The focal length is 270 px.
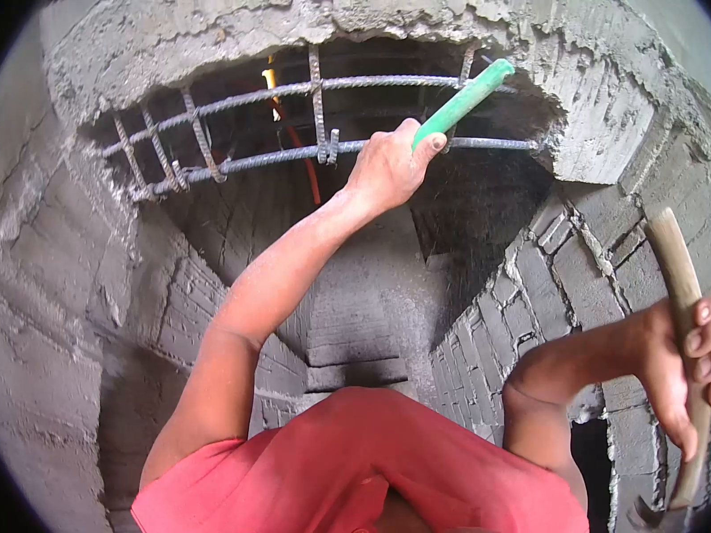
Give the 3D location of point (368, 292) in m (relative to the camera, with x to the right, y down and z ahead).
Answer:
(0.143, 0.276, 2.917)

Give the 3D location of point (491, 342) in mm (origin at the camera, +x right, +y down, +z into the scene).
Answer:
(712, 408, 1270)

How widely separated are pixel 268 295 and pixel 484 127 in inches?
28.72

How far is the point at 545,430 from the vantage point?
215 millimetres

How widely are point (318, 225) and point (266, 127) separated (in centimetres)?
127.7

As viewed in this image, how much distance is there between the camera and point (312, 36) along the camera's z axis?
0.194 meters

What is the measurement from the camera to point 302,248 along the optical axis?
306 mm

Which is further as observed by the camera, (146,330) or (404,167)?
(146,330)

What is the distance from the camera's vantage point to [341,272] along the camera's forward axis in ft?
10.401

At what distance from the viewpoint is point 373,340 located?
216.5 centimetres

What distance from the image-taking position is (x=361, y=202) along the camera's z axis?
302 millimetres

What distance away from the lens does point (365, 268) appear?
10.532 ft

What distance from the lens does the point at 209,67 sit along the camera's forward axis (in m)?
0.205

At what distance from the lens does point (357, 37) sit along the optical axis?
0.201 meters

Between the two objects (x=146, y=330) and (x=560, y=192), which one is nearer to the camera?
(x=146, y=330)

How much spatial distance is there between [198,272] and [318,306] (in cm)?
204.2

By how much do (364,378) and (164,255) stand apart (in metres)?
1.583

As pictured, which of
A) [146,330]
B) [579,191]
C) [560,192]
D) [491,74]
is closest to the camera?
[491,74]

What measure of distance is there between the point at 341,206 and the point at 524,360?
0.322 metres

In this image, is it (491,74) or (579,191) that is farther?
(579,191)

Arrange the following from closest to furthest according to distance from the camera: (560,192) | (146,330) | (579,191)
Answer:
1. (146,330)
2. (579,191)
3. (560,192)

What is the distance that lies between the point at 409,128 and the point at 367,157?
0.204 feet

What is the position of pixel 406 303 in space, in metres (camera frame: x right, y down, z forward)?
(0.546, 0.397, 2.877)
